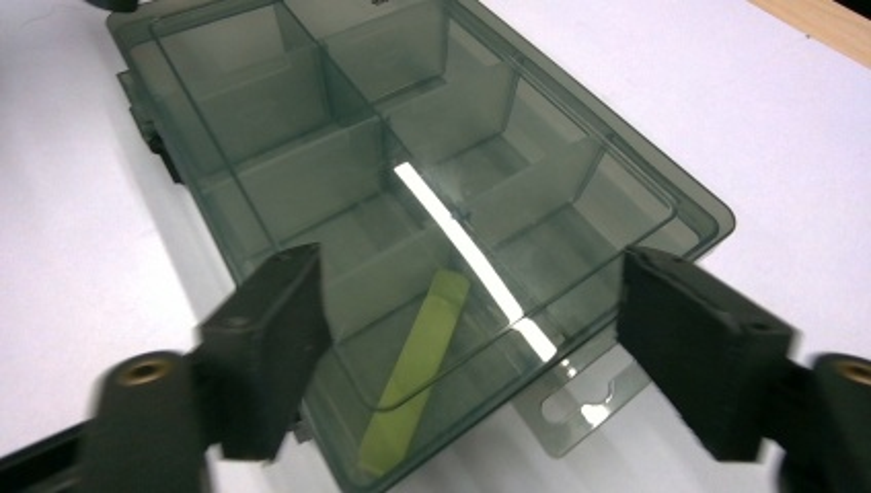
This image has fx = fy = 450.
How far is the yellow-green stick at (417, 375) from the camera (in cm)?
14.3
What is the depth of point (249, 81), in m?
0.171
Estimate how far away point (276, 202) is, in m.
0.156
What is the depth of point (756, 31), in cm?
26.6
